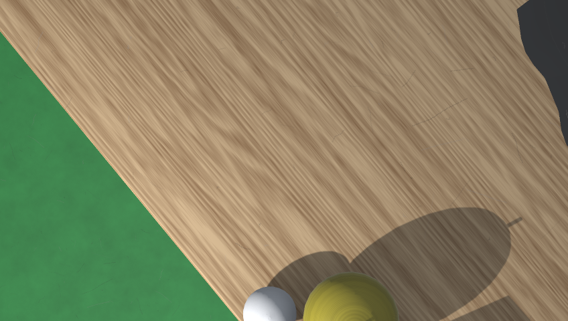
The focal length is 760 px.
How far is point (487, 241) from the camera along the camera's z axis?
0.631m

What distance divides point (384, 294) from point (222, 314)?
0.906m

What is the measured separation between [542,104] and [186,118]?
29.7 cm

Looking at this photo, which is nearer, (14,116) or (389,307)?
(389,307)

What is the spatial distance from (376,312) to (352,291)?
0.077 ft

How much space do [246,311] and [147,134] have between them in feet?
0.551

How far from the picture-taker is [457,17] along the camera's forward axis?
635mm

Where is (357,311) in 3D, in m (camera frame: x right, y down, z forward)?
(0.054, 0.112, 0.563)

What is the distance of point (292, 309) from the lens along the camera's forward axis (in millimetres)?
598

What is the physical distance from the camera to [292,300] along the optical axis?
1.985 ft

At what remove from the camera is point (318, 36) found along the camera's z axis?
0.635 metres

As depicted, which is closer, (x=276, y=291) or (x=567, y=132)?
(x=567, y=132)

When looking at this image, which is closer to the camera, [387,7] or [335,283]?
[335,283]

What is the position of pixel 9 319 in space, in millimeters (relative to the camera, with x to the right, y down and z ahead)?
(-521, 303, 1443)

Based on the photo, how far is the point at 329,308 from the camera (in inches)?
22.32

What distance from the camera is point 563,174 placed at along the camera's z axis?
632mm

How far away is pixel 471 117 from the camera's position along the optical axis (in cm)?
63.3
